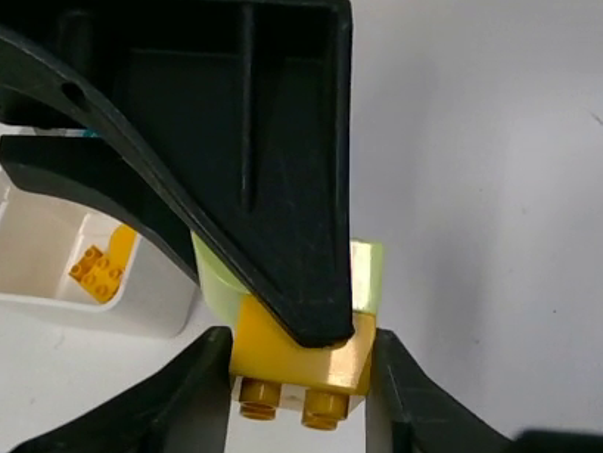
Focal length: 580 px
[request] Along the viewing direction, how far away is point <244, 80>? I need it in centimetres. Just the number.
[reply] 14.0
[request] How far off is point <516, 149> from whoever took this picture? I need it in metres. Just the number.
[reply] 0.425
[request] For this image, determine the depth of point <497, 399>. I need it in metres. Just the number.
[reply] 0.342
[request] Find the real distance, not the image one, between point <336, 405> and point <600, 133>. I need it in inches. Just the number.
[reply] 14.4
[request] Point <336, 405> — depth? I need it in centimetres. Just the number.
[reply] 12.9
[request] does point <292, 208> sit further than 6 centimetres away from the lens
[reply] yes
